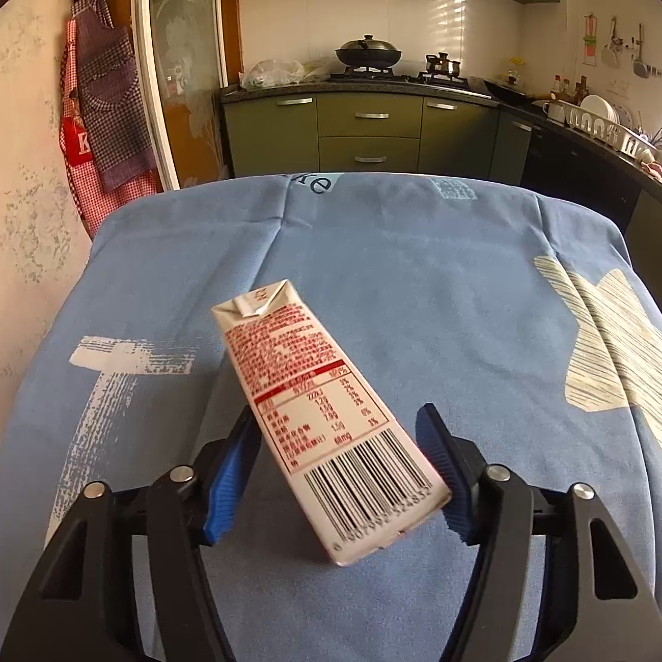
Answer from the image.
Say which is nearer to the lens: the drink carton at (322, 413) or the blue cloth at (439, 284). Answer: The drink carton.
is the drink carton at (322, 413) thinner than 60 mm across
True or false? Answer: True.
